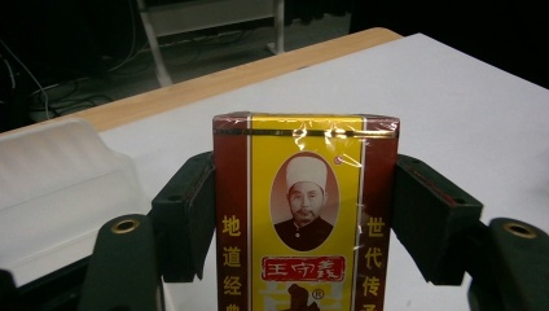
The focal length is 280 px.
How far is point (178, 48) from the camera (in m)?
1.73
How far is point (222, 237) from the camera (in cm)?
9.0
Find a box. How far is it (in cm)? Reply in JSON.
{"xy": [306, 165], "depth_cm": 8.7}
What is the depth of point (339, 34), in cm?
193.4
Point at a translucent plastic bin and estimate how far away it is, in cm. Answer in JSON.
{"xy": [71, 187], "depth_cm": 20.5}
